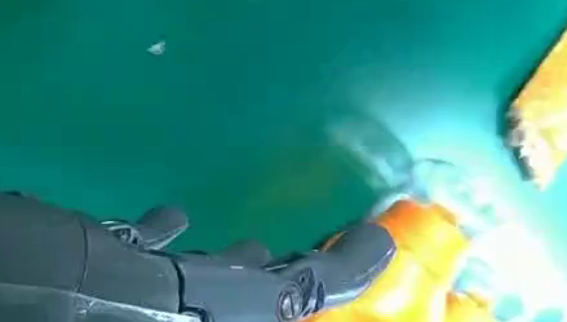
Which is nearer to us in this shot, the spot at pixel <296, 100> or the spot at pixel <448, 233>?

spot at pixel <296, 100>

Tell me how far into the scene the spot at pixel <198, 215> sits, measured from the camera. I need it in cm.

25.6

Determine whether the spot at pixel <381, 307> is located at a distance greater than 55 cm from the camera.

no

